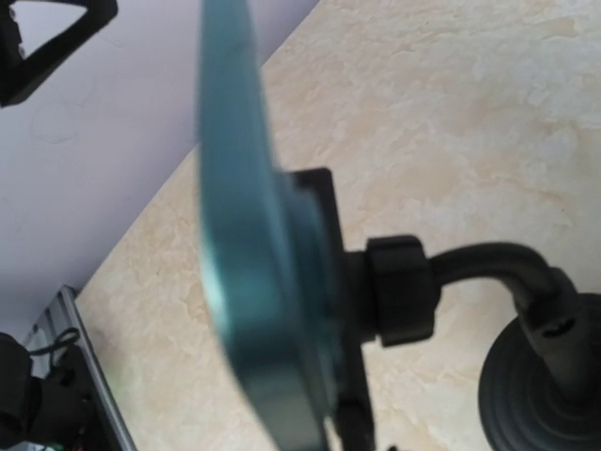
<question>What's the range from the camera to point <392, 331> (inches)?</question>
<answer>Approx. 3.9 in</answer>
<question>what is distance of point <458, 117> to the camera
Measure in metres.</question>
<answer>Approx. 0.372 m</answer>
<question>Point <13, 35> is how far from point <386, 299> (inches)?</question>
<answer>Approx. 8.7 in</answer>
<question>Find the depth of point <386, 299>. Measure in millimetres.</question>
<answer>Approx. 98 mm</answer>
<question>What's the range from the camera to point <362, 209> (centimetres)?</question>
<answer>Approx. 38.3 cm</answer>
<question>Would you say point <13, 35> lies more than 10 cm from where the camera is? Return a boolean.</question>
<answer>True</answer>
